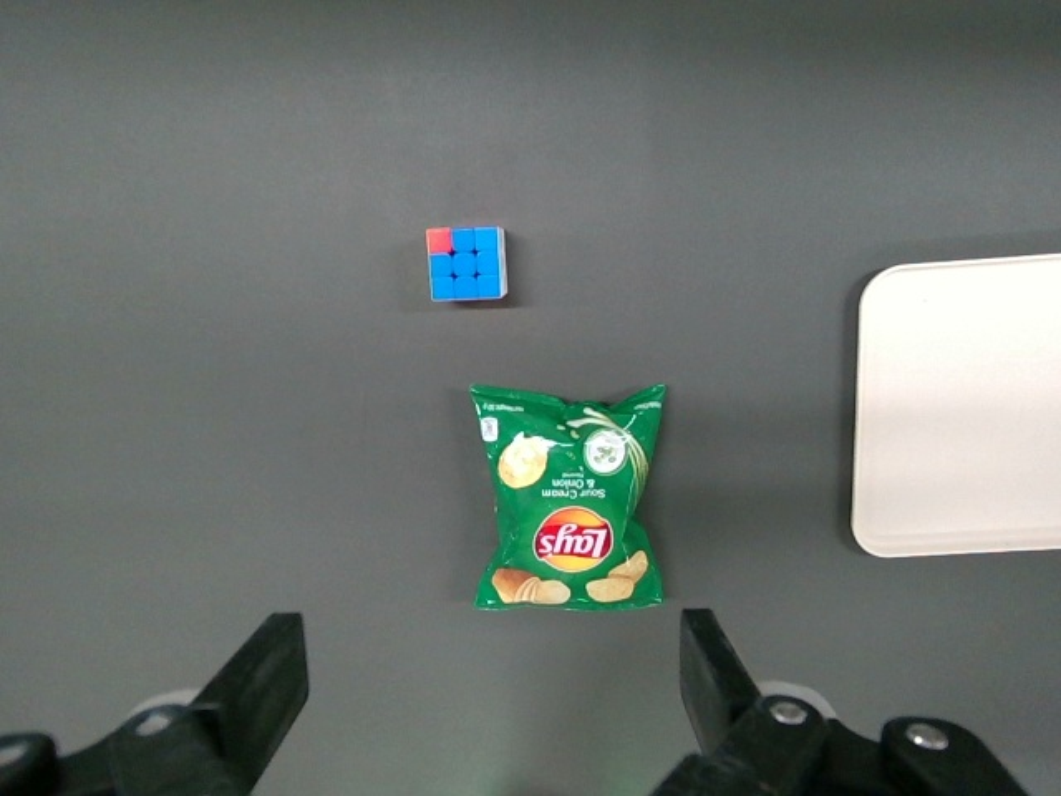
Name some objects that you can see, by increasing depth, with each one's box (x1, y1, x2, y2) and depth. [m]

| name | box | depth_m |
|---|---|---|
| blue puzzle cube | [426, 227, 507, 302] | 0.497 |
| green chip bag | [471, 385, 666, 610] | 0.533 |
| white tray | [852, 255, 1061, 557] | 0.570 |

